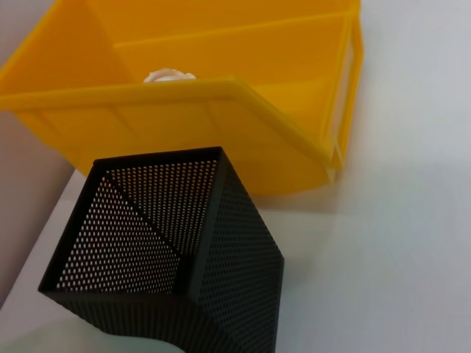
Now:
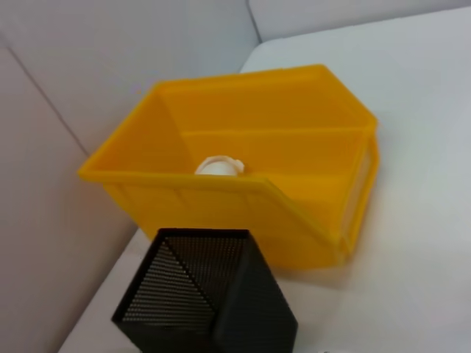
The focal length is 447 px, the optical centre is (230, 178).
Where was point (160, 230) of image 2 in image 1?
[96, 162]
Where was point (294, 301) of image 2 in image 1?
[276, 234]
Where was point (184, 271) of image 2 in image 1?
[136, 212]
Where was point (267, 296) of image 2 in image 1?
[250, 232]
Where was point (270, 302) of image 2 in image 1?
[253, 239]
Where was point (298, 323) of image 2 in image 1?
[284, 259]
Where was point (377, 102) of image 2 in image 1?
out of view
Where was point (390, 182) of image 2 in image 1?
[374, 82]
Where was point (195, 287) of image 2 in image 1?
[153, 231]
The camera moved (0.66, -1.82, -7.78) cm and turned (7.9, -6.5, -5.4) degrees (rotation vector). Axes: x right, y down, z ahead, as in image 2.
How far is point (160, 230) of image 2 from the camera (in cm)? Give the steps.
In image 1: (96, 162)
Lens distortion: small
Corrected for the turn = (96, 162) rotated by (-7.9, 6.5, 5.4) degrees = (149, 213)
Shift in y = 213 - 230 = -17 px
Pixels from centre = 213 - 178 = 35 px
Depth = (focal length * move down - pixels from centre * move ahead) / shift = (447 * (-1.82) - 35 * (-7.78)) / (-17) = (-813.54 - (-272.3)) / (-17) = -541.24 / (-17) = 31.8 cm
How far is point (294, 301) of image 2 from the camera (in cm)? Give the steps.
In image 1: (276, 234)
Lens distortion: small
Corrected for the turn = (276, 234) rotated by (-7.9, 6.5, 5.4) degrees = (321, 307)
Shift in x = 321 - 294 = 27 px
Pixels from centre = 321 - 230 = 91 px
Depth = (focal length * move right - pixels from centre * move ahead) / shift = (447 * 0.66 - 91 * (-7.78)) / 27 = (295.02 - (-707.98)) / 27 = 1003 / 27 = 37.1 cm
